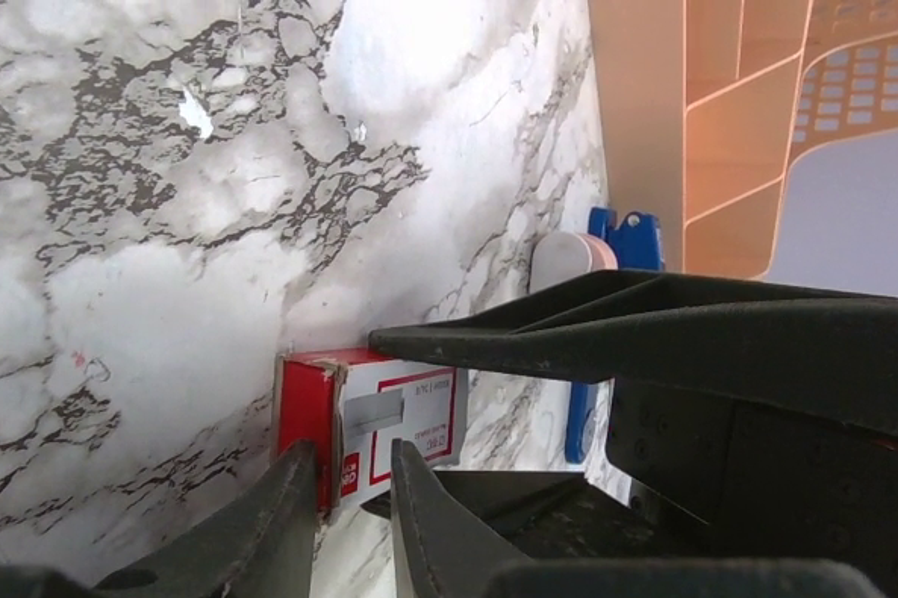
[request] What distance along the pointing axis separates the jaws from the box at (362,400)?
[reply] around 13 mm
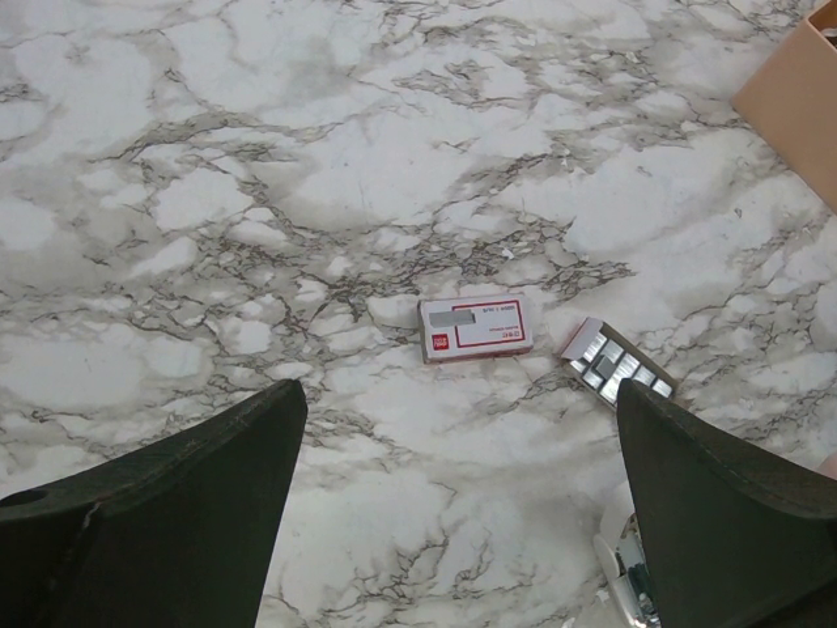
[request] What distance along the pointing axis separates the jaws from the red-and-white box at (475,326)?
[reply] around 142 mm
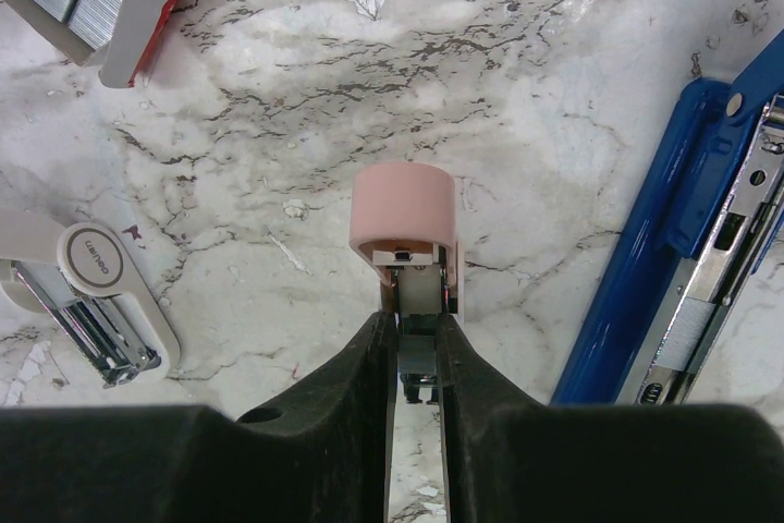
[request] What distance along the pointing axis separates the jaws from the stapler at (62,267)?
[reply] around 12 mm
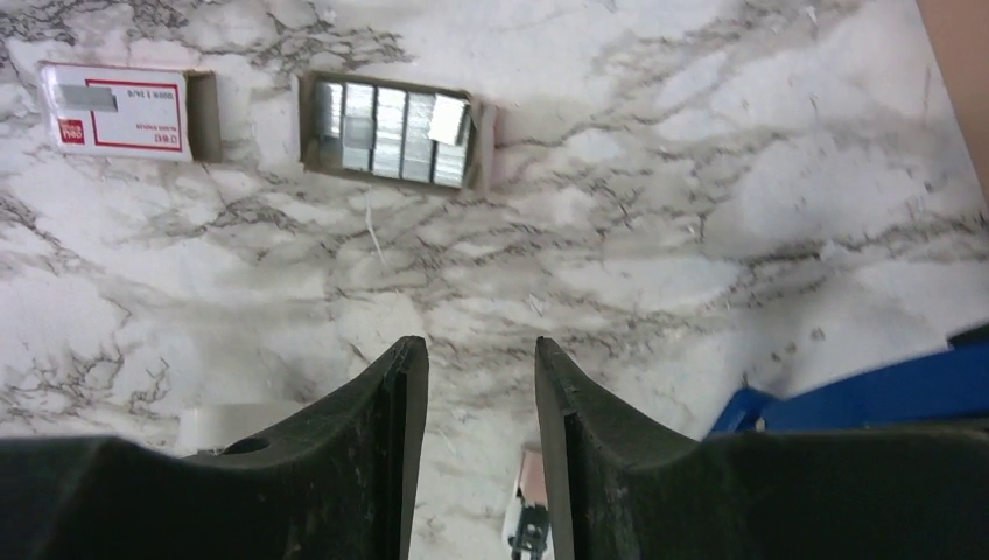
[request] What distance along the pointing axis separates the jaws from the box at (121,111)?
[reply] around 109 mm
